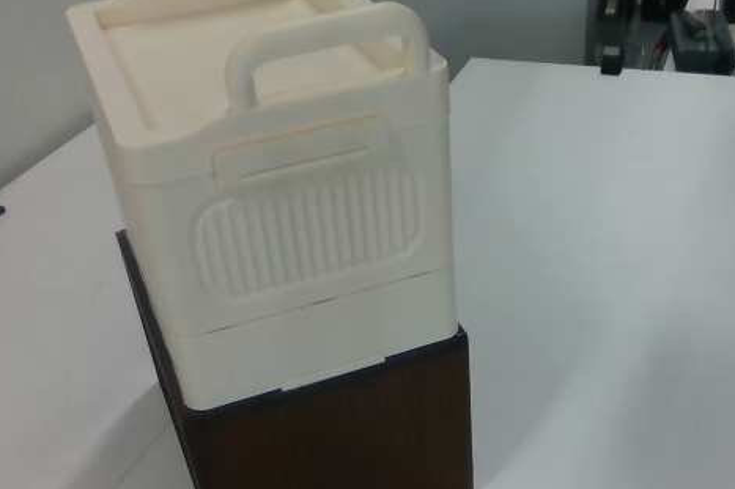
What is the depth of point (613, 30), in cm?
97.2
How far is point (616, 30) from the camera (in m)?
0.970
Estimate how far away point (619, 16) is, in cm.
94.6
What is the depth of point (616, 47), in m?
1.015
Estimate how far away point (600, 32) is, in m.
0.981
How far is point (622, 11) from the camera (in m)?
0.946
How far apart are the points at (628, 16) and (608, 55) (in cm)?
4.9
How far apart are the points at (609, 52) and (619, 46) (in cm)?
1.2
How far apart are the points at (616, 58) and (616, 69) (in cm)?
1.3
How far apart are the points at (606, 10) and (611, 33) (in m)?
0.048
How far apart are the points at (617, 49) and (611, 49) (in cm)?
0.8
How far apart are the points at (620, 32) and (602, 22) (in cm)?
2.3
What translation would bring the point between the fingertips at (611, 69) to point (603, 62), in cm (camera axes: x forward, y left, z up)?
-1.0, 1.1, 0.6
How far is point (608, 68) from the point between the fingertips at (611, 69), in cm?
1.6
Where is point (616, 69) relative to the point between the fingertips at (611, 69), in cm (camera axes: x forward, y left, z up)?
-1.6, -0.2, -0.4
